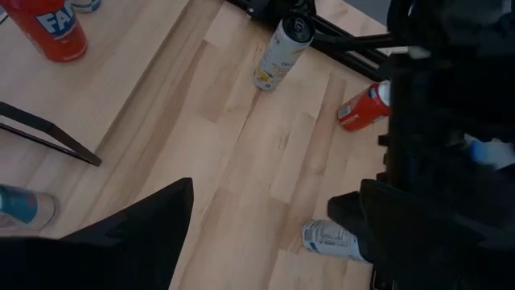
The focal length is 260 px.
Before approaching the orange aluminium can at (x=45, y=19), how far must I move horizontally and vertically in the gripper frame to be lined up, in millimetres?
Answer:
It's 261mm to the left and 93mm up.
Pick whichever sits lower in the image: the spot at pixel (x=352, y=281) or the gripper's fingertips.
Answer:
In the image, the spot at pixel (x=352, y=281) appears lower than the gripper's fingertips.
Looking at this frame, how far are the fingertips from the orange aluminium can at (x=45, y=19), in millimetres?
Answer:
That's about 364mm.
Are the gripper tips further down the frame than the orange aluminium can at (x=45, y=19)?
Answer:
Yes.
